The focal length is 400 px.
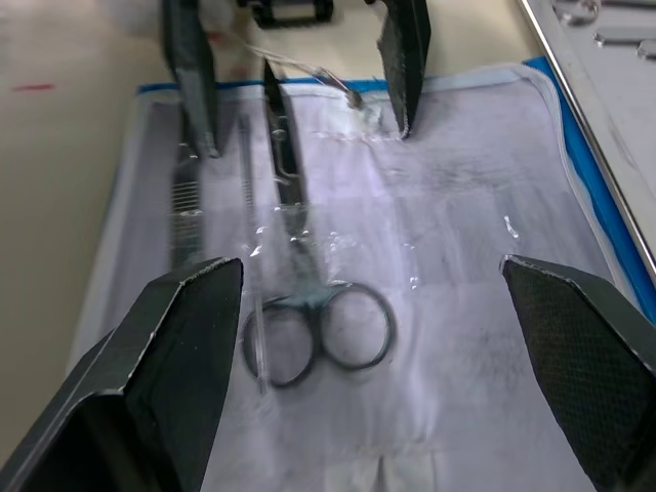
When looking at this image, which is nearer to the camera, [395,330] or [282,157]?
[395,330]

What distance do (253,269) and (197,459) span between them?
6.9 cm

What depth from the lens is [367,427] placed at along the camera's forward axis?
111mm

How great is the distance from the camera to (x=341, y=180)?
0.480ft

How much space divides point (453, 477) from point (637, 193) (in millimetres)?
131

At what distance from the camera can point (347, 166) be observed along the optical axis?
149 millimetres

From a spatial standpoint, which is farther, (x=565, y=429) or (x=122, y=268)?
(x=122, y=268)

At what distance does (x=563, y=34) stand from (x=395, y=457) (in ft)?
0.69

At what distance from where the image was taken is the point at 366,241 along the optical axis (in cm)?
13.5

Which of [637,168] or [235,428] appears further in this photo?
[637,168]

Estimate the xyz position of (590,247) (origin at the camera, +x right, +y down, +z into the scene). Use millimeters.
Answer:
(90, 1, 135)

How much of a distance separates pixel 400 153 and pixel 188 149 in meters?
0.08

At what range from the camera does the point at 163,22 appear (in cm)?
14.9

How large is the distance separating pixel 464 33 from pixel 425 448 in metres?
0.19

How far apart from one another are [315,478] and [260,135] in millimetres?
118

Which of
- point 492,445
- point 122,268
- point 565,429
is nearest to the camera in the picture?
point 565,429

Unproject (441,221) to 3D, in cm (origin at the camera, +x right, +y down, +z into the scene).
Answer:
(3.9, -0.8, 13.9)

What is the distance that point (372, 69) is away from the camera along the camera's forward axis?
7.17 inches

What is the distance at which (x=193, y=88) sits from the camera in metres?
0.15

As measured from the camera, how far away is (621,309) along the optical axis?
67 millimetres

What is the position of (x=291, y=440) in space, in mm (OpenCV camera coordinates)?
(-10, 54, 110)

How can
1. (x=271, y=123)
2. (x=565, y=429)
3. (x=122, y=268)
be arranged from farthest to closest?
(x=271, y=123) > (x=122, y=268) > (x=565, y=429)

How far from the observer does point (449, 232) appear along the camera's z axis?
5.40 inches
